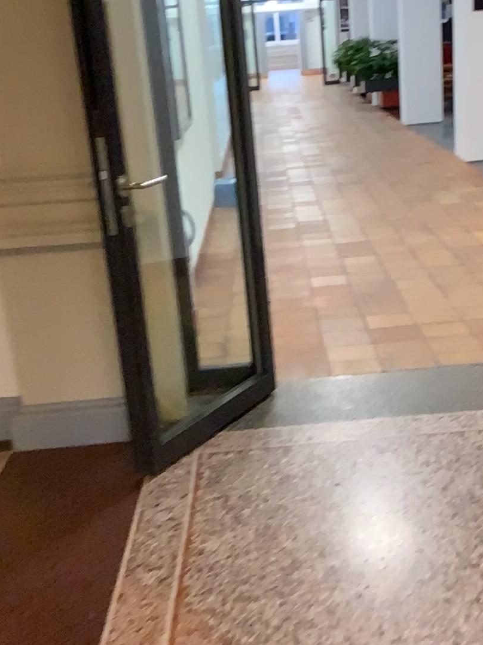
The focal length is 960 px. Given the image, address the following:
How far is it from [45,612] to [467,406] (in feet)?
6.29

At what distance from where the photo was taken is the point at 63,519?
10.7 ft

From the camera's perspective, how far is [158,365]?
4089mm

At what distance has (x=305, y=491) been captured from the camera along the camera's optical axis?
327cm

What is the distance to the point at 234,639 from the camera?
2.49 metres

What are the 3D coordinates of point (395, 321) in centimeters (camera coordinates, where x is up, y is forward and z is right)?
(1, 491, 80)

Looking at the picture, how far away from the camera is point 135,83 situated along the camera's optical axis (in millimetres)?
3659

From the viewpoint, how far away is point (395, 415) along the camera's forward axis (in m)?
3.83

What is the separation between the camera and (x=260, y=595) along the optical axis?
2.67m

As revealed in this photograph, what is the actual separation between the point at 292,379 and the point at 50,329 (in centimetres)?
115

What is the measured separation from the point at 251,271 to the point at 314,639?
1.76m

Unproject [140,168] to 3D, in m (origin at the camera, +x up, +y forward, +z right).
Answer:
(0.59, 3.70, -0.39)

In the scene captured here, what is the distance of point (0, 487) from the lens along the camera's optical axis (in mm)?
3540

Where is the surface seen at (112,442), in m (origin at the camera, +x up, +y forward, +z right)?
(-0.47, 3.81, -0.50)

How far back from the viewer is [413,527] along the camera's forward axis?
9.69ft
